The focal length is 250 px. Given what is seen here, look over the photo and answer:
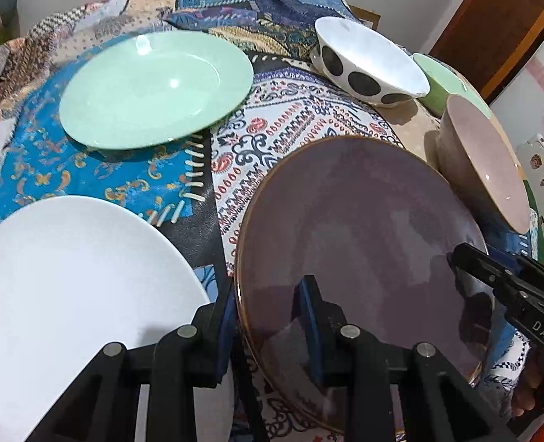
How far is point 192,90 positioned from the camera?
197 mm

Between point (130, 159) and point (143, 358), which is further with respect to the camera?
point (130, 159)

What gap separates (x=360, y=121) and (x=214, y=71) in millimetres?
147

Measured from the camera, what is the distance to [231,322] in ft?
0.325

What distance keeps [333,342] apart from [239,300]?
4.6cm

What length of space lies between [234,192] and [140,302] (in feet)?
0.281

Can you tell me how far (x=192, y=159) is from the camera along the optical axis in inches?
6.55

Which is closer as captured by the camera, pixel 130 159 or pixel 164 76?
pixel 130 159

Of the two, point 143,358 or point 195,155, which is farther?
point 195,155

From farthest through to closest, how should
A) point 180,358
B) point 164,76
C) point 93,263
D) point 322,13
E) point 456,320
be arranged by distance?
point 322,13
point 164,76
point 456,320
point 93,263
point 180,358

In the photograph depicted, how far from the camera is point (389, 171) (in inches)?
6.53

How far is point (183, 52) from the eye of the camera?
218mm

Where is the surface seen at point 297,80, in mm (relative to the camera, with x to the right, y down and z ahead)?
(24, -130, 210)

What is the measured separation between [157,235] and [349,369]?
11.3 cm

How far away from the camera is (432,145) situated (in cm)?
21.9

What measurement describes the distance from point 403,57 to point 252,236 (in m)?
0.309

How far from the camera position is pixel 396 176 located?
16.7 centimetres

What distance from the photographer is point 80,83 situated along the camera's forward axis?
168 mm

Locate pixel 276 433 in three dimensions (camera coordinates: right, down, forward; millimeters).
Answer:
(2, 108, 96)

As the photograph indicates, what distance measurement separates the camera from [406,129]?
0.730 ft

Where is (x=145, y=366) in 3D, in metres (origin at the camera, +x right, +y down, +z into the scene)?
(-0.042, 0.048, 0.066)

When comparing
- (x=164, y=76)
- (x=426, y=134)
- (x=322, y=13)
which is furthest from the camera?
(x=322, y=13)
